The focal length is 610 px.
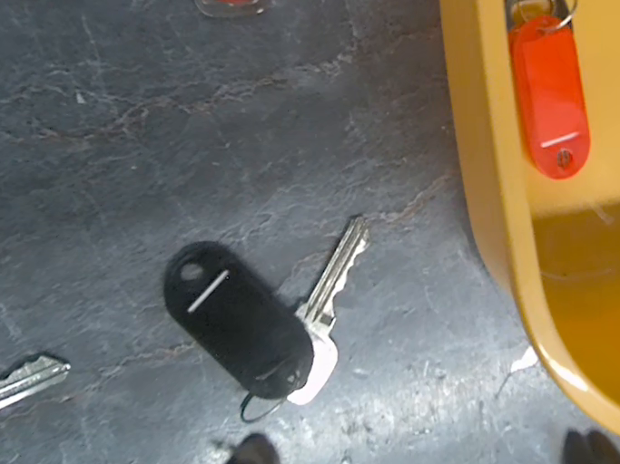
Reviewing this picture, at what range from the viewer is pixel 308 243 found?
186 millimetres

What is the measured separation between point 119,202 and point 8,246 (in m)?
0.028

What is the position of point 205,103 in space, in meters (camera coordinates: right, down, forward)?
(-0.028, -0.034, 0.176)

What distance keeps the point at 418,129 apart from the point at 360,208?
28mm

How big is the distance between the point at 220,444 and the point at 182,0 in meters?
0.119

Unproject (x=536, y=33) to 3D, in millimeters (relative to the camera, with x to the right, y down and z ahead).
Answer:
(69, -56, 170)

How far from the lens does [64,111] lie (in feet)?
0.568

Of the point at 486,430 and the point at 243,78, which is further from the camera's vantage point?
the point at 486,430

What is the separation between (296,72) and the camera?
6.93 inches

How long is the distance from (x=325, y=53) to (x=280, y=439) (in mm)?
107

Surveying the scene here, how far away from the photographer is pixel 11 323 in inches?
7.21

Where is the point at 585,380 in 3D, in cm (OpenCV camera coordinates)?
(6.0, 3.0, 13.0)

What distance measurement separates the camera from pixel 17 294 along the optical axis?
0.182m

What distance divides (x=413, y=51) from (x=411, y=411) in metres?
0.105

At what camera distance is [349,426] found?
19.8 centimetres

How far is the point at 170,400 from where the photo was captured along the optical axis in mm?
191

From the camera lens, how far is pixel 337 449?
19.9cm

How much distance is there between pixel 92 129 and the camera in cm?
17.5
